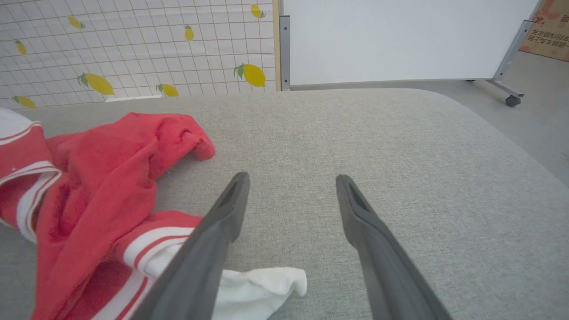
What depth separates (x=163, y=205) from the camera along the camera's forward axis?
0.650ft

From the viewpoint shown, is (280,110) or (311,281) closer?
(311,281)

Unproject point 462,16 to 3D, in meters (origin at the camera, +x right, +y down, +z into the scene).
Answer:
(0.780, -0.627, 0.930)

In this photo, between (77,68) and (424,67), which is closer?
(77,68)

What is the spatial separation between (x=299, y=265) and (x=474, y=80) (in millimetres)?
1632

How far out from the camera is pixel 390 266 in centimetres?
6.5

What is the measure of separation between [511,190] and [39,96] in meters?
1.39

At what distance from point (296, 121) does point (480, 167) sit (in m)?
0.23

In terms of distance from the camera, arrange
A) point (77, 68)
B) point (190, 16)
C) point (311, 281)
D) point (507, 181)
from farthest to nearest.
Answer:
1. point (77, 68)
2. point (190, 16)
3. point (507, 181)
4. point (311, 281)

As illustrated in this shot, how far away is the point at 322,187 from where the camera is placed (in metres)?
0.22

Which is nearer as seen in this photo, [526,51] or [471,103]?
[471,103]

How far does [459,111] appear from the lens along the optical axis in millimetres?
351

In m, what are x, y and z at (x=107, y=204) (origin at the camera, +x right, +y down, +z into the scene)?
(-0.116, 0.030, 0.140)

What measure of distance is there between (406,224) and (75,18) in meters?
1.05

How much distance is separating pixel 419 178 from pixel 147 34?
894 mm

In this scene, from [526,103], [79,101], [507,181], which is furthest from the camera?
[526,103]

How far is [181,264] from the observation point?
61 mm

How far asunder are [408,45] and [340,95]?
0.88m

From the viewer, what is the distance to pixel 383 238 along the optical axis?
7.3 centimetres

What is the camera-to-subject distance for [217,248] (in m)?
0.07

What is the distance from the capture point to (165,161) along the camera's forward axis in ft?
0.67

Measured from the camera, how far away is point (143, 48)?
750mm

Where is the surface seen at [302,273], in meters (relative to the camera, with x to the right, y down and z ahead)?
(0.013, 0.080, 0.154)
